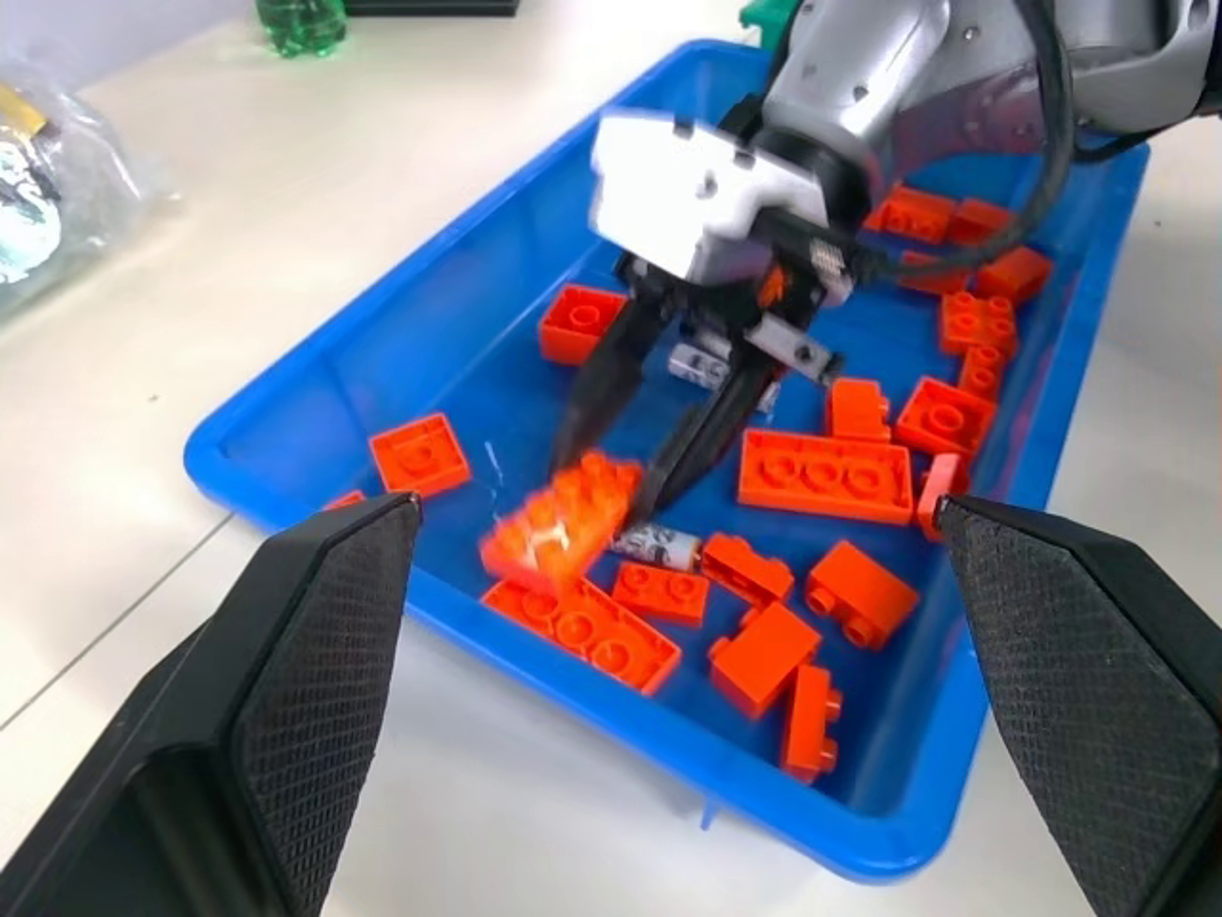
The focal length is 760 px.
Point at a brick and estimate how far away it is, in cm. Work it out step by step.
Pixel: (558, 518)
Endpoints: (510, 579), (626, 463)
Apparent size = sqrt((626 - 510)**2 + (579 - 463)**2) = 164 px
Real size ~ 5.4 cm
Depth = focal length * real size / apparent size = 760 * 5.4 / 164 = 25.0 cm
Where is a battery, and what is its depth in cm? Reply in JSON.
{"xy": [655, 547], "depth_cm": 25.0}
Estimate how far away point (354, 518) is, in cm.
8.5
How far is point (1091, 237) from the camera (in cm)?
28.4
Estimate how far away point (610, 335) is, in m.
0.262
